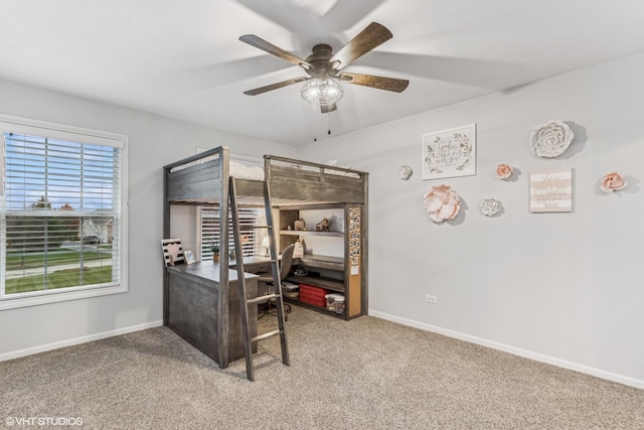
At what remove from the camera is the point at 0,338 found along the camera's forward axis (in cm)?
288

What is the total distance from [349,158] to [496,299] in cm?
257

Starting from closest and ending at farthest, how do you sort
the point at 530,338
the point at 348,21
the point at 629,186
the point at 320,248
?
1. the point at 348,21
2. the point at 629,186
3. the point at 530,338
4. the point at 320,248

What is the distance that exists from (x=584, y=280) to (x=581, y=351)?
610mm

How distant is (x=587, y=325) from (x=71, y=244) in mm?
4909

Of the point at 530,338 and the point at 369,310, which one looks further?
the point at 369,310

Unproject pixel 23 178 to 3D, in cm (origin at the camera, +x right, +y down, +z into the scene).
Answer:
(-284, -34, 303)

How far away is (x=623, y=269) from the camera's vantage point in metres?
2.53

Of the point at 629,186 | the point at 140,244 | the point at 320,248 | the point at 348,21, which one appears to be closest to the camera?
the point at 348,21

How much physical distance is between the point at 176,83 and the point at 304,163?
1.48m

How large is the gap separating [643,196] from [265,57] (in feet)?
10.3

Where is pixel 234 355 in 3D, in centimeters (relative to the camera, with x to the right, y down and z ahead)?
(-79, 128, 290)

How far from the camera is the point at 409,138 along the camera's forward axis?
12.9 feet

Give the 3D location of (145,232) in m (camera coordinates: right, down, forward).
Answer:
(-2.08, 0.20, 3.75)

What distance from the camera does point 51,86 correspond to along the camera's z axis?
9.93 feet

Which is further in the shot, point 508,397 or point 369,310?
point 369,310

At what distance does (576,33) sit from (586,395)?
259 centimetres

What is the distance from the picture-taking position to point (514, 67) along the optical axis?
269cm

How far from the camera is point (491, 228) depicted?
3.24m

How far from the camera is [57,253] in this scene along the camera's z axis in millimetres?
3219

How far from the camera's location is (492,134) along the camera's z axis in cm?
325

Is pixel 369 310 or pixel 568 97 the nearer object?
pixel 568 97

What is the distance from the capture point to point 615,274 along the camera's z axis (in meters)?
2.57
